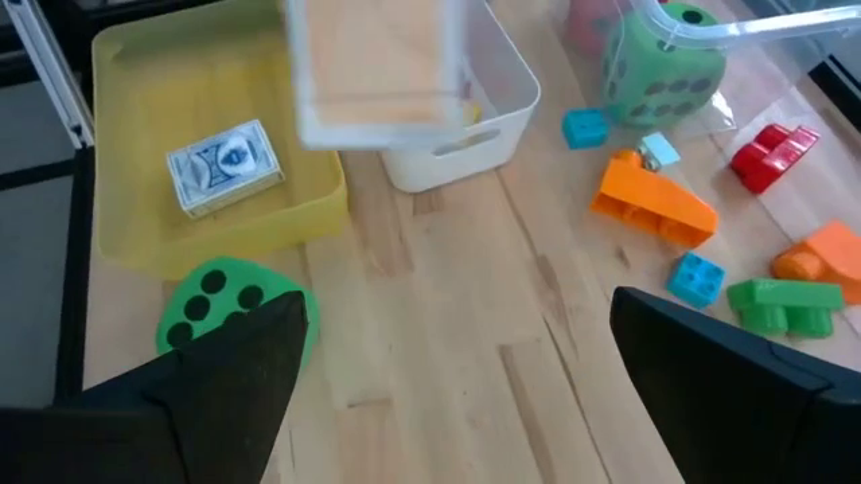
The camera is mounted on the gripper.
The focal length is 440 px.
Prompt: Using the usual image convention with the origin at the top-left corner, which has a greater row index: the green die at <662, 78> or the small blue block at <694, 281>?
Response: the small blue block

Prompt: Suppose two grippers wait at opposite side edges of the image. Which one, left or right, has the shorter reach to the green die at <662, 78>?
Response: right

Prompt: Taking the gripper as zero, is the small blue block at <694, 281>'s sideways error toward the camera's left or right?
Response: right

